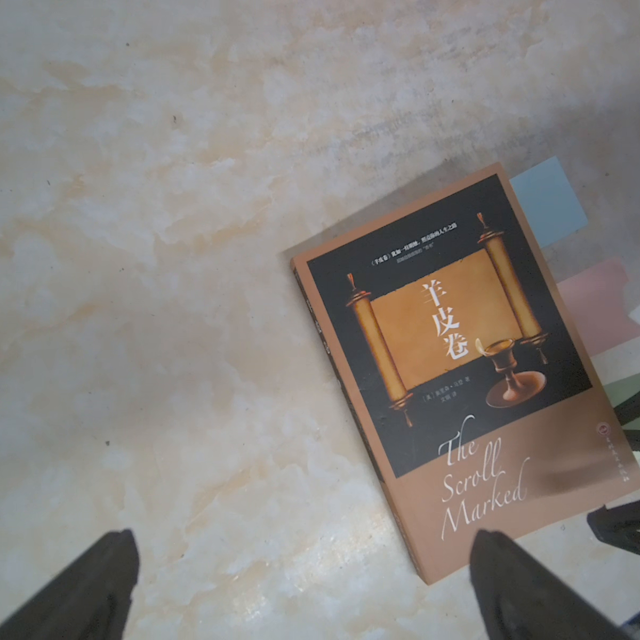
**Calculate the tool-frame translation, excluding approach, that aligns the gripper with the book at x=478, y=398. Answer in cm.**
10.9 centimetres to the right / 3.7 centimetres down

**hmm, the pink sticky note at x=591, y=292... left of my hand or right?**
right

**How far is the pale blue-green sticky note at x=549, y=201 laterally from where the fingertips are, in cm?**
19.2 centimetres to the right

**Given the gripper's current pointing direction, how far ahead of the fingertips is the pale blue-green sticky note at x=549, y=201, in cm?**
21.3 centimetres

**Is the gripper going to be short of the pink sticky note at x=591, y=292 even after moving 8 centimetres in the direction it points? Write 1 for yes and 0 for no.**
1

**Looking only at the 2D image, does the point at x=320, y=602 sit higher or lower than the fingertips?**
lower

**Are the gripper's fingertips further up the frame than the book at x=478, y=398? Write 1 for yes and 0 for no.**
0

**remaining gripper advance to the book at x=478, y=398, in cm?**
10.5 centimetres

